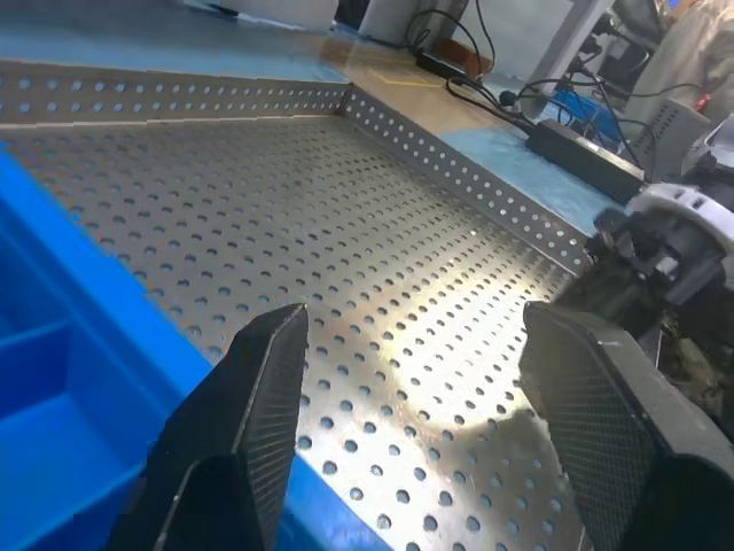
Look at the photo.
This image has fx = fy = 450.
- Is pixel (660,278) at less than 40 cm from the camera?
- Yes
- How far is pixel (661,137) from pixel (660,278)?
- 94.5 cm
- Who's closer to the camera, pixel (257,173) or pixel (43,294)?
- Pixel (43,294)
